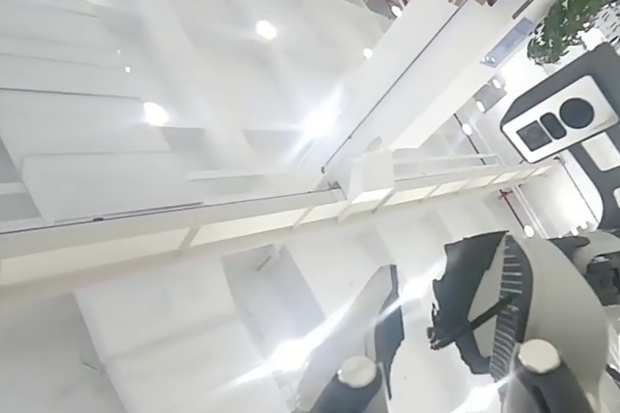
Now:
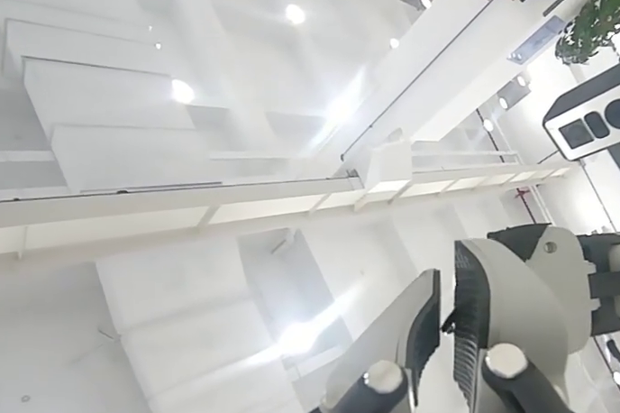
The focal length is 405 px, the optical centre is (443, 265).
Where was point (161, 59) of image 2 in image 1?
[132, 83]
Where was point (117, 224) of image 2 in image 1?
[95, 252]
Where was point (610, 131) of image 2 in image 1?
[567, 131]
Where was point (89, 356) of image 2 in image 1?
[74, 390]
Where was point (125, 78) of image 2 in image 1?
[95, 103]
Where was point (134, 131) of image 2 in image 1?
[107, 156]
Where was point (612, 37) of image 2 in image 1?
[582, 36]
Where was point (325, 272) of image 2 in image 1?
[314, 287]
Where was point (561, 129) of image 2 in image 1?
[519, 132]
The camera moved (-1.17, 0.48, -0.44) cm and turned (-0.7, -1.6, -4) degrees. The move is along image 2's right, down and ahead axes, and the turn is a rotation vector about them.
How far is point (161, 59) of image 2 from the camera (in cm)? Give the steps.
Match in image 1: (132, 83)
Lens distortion: small
Without the rotation = (132, 83) rotated by (0.7, 1.6, 4) degrees = (161, 60)
Parallax in y = 60 - 59 = 1 px, too small to triangulate
Depth by eye ≈ 413.5 cm
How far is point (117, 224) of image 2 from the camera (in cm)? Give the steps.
Match in image 1: (95, 252)
Lens distortion: small
Without the rotation = (95, 252) rotated by (0.7, 1.6, 4) degrees = (116, 224)
Parallax in x = 116 - 117 = -1 px, too small to triangulate
Depth by eye ≈ 382.0 cm
